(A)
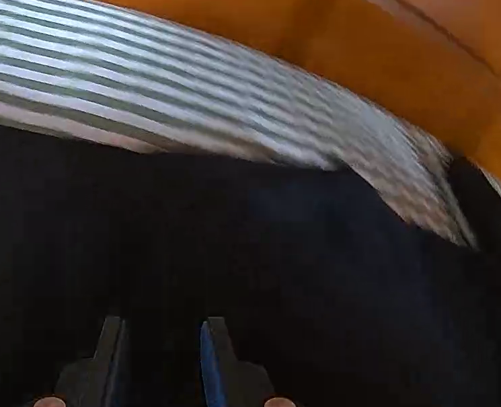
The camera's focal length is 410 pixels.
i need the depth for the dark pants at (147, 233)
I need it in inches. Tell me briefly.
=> Somewhere near 9.4 inches.
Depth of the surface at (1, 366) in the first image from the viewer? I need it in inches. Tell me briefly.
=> 5.9 inches from the camera.
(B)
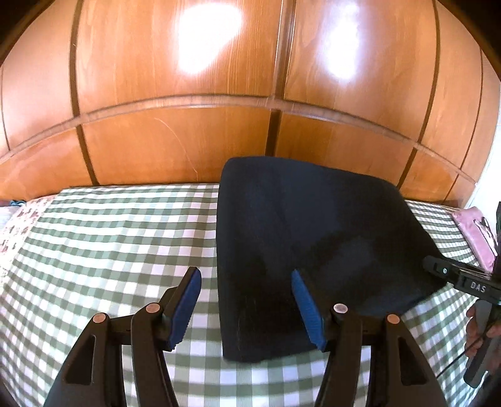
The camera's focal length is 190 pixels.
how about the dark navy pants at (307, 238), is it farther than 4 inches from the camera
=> Yes
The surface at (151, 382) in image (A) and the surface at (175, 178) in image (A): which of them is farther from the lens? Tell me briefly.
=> Looks like the surface at (175, 178) in image (A).
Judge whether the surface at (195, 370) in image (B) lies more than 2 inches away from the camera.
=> Yes
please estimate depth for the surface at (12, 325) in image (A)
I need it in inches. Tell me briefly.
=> Roughly 6.5 inches from the viewpoint.
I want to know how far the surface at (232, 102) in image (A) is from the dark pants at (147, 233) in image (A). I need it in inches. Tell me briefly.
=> Somewhere around 8.3 inches.
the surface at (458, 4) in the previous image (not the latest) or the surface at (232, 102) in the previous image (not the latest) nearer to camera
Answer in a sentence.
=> The surface at (232, 102) in the previous image (not the latest) is closer to the camera.
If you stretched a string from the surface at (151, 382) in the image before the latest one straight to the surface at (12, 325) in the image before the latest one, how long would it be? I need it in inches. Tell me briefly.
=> approx 2.9 inches
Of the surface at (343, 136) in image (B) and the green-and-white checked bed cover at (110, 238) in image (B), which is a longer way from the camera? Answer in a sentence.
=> The more distant is the surface at (343, 136) in image (B).
